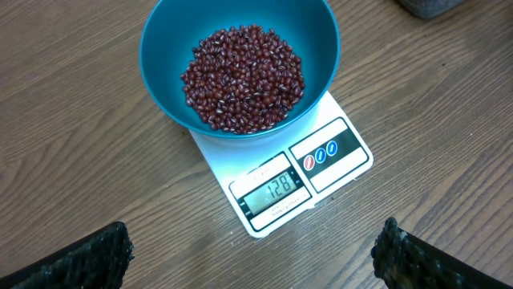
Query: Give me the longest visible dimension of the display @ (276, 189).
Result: 5.3 cm
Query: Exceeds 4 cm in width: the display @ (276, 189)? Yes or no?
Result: no
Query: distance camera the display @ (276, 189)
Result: 26.5 cm
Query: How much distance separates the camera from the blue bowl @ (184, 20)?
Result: 25.6 cm
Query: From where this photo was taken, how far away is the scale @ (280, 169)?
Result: 26.8 cm
